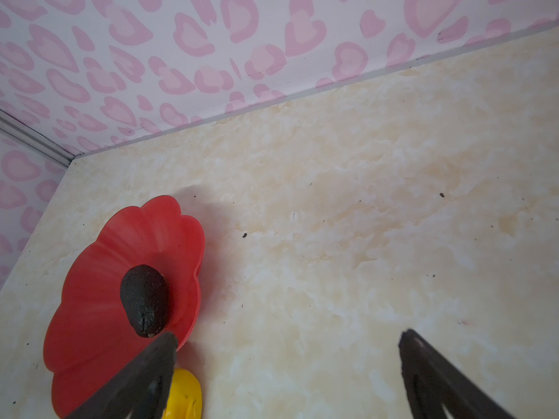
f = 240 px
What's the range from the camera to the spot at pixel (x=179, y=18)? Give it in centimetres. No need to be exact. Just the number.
36

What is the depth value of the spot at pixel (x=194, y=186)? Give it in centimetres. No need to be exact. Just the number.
41

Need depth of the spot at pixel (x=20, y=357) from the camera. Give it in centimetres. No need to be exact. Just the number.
40

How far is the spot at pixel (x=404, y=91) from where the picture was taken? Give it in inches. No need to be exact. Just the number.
13

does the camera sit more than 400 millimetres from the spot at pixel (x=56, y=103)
Yes.

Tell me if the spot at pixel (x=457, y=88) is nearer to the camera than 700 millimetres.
Yes.

